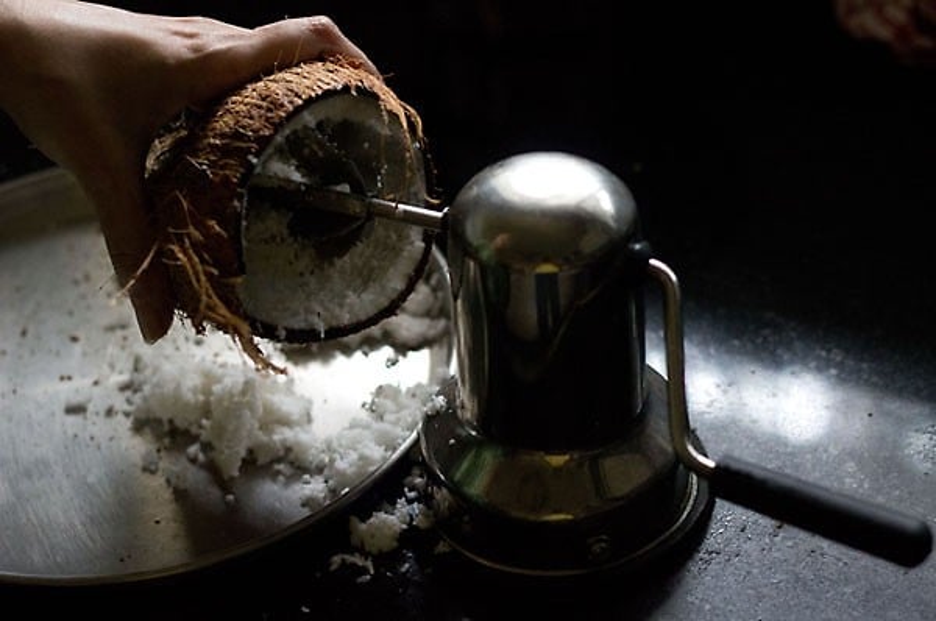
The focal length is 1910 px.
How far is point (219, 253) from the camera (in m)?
0.714
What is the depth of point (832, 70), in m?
1.029
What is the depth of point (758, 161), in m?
0.964
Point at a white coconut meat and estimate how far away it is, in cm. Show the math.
Position in the image: (326, 245)
Edge pixels: (301, 339), (364, 95)
Size in pixels = √((364 - 301)² + (339 - 95)²) = 252 px
Real size ≈ 10.1 cm
Distance from the camera = focal length × real size / size in pixels = 1910 × 10.1 / 252 = 76.6 cm
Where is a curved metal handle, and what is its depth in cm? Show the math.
Position in the image: (776, 484)
Edge pixels: (648, 266), (913, 565)
Size in pixels = √((913 - 648)² + (565 - 266)²) = 400 px
Real size ≈ 13.9 cm
Distance from the camera = focal length × real size / size in pixels = 1910 × 13.9 / 400 = 66.4 cm
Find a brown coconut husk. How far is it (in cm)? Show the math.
Position in the image: (222, 181)
Edge pixels: (184, 315), (309, 63)
Size in pixels = √((309 - 184)² + (315 - 63)²) = 281 px
Real size ≈ 10.7 cm
Distance from the camera = focal length × real size / size in pixels = 1910 × 10.7 / 281 = 72.7 cm
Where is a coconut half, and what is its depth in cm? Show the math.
Position in the image: (278, 233)
Edge pixels: (203, 330), (378, 80)
Size in pixels = √((378 - 203)² + (330 - 80)²) = 305 px
Real size ≈ 11.9 cm
Distance from the camera = focal length × real size / size in pixels = 1910 × 11.9 / 305 = 74.5 cm
